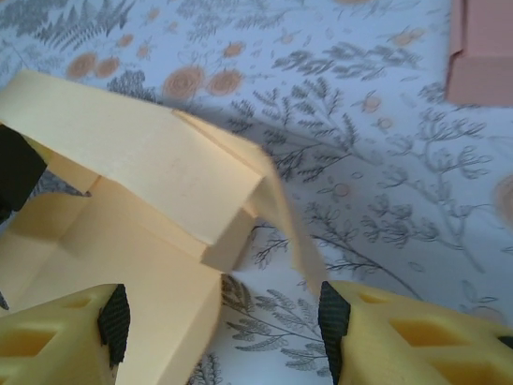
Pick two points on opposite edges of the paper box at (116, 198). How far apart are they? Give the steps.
Physical size ≈ 18.8 cm
Edge pixels: (34, 72), (209, 340)
Apparent size = √((209 − 34)² + (340 − 72)²) = 320 px
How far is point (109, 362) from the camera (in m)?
0.080
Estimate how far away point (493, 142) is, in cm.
20.8
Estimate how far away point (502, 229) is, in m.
0.184
